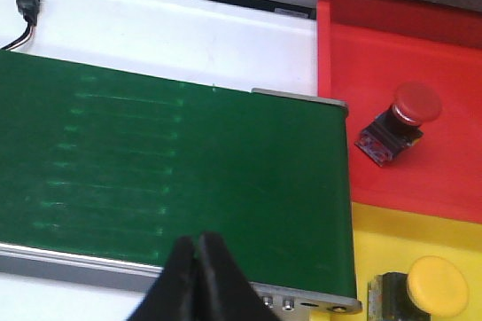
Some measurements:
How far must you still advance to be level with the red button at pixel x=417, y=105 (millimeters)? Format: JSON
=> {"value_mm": 242}
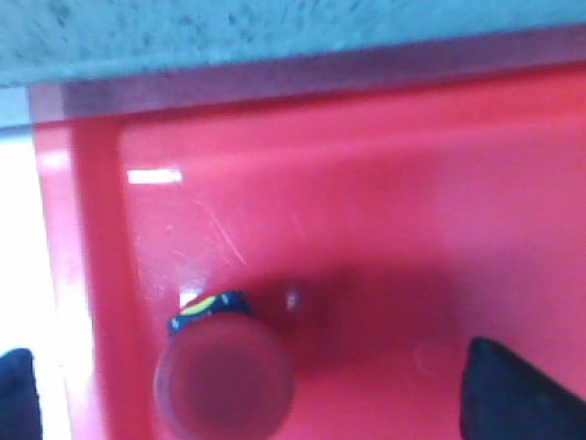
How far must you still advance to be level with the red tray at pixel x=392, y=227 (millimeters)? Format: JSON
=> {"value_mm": 136}
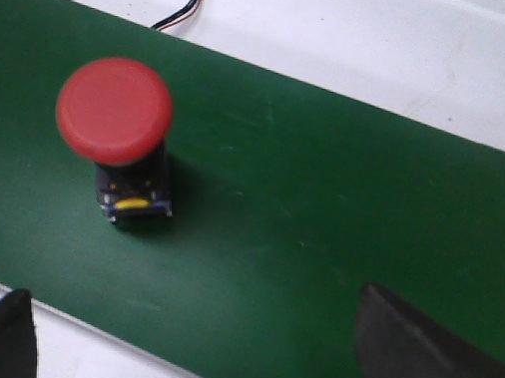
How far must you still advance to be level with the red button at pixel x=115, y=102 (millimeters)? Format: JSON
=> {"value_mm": 62}
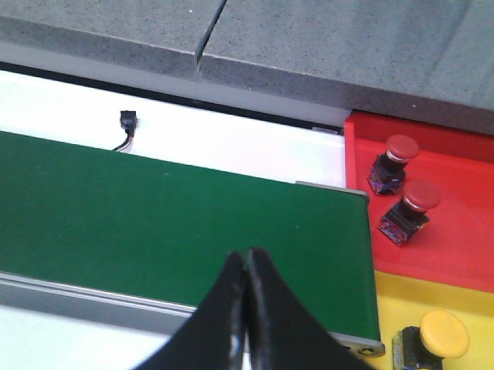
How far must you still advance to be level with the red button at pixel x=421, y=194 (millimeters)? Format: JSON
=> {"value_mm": 271}
